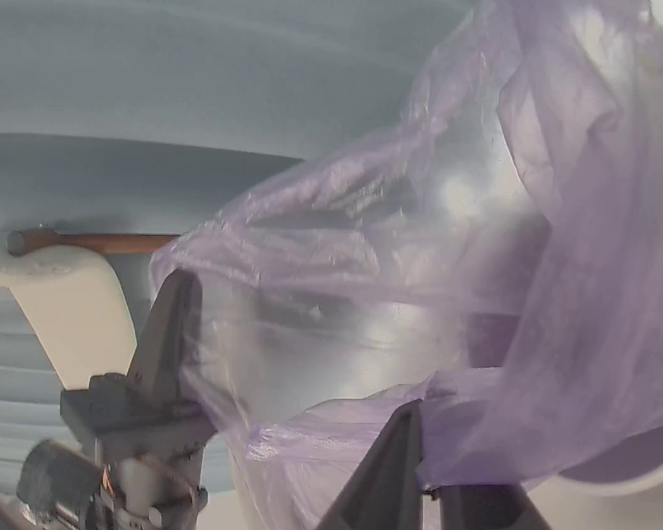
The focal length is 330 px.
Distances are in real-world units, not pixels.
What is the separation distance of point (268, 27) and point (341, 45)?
86 mm

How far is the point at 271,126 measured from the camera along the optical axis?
13.90 inches

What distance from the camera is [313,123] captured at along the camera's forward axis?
365mm

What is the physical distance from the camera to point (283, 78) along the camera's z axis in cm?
33.8

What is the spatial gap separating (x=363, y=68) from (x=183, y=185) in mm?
270

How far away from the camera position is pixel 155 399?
0.171 m

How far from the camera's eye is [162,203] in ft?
1.375

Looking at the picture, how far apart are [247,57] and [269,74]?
31mm

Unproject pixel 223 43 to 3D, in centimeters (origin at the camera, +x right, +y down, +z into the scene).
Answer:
(-12.7, -22.4, 30.8)

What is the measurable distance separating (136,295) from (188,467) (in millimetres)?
511

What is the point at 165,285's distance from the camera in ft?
0.567

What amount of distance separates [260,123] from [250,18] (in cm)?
11.5

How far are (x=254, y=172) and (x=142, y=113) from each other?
174 mm

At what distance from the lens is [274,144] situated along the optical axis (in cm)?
36.3

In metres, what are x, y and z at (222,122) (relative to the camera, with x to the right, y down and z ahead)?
(-0.121, -0.145, 0.336)

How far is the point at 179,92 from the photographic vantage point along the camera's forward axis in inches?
12.32

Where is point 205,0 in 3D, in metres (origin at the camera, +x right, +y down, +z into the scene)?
(-0.149, -0.261, 0.282)

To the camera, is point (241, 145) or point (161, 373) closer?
point (161, 373)

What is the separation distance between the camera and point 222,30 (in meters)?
0.303
